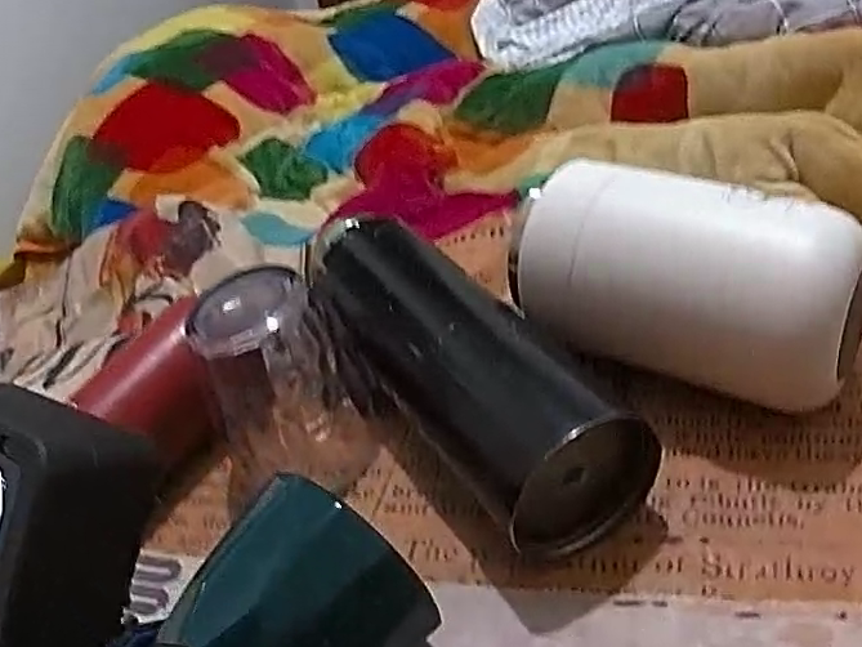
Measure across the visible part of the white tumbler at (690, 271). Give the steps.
Physical size ≈ 7.8 cm
Edges: (664, 372), (715, 182)
Size in pixels = √((715 − 664)² + (372 − 182)²) = 197 px
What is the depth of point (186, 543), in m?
0.329
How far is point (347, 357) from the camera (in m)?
0.334
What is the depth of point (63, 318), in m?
0.701
